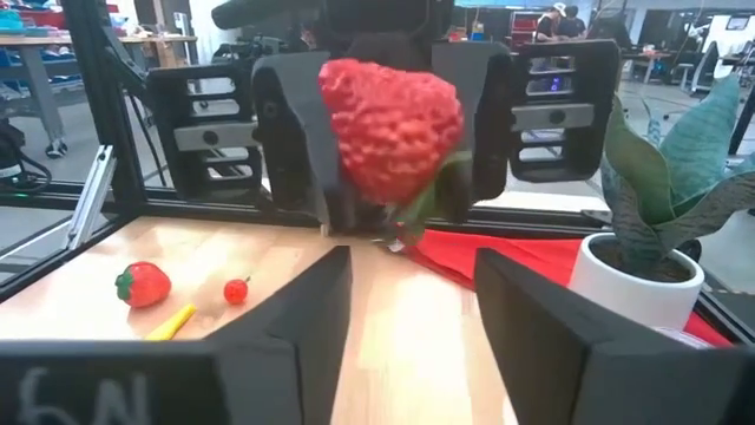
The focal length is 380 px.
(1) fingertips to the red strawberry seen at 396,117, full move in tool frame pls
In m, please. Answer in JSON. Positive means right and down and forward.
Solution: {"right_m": -0.006, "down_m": -0.045, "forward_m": -0.011}
